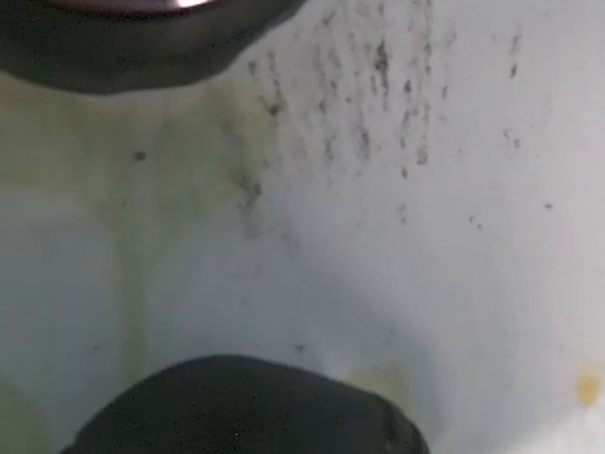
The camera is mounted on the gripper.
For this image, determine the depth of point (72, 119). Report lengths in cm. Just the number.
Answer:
9.7
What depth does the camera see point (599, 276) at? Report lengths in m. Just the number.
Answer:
0.136
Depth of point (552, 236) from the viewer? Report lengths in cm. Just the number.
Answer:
13.1
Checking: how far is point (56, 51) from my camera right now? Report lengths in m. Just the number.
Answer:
0.067
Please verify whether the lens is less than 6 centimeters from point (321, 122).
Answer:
No
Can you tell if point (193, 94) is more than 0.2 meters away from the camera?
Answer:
No
